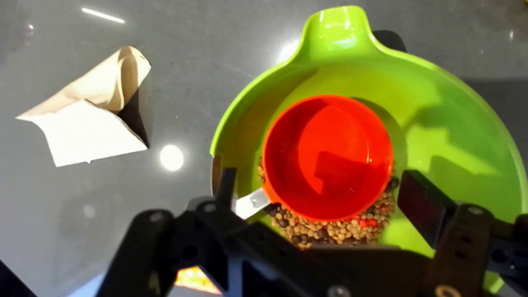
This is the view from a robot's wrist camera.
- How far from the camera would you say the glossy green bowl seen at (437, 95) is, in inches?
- 7.6 in or so.
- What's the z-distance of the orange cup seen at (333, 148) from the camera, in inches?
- It's about 10.2 in away.
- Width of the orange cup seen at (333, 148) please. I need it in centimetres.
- roughly 9.3 cm
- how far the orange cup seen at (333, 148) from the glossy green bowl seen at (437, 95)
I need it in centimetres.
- Just about 9.0 cm.
